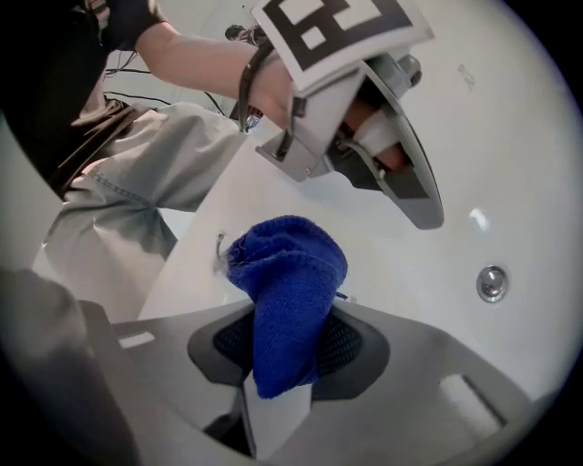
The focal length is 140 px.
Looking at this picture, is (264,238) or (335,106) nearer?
(335,106)

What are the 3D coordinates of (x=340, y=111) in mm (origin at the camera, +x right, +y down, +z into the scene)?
(24, -60, 54)

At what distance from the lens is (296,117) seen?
0.231 ft

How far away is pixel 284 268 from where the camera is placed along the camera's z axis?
0.074 meters

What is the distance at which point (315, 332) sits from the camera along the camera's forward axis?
6.9cm

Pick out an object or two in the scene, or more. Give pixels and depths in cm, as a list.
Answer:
- bunched blue cloth (292, 265): 7.4 cm

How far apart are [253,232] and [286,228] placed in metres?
0.021

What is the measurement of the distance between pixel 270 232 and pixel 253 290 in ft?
0.123

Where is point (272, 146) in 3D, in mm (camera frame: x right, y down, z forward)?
(-20, -87, 130)

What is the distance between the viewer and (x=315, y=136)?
7.4 cm

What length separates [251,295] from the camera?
7.9 centimetres

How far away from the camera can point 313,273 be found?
7.5 cm

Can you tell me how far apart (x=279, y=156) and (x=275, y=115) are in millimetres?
41

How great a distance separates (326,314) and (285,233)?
5.6 centimetres

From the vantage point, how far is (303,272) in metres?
0.074

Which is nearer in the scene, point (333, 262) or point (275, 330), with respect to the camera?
point (275, 330)

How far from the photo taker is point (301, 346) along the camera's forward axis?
0.063m

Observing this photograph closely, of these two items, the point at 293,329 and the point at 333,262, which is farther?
the point at 333,262
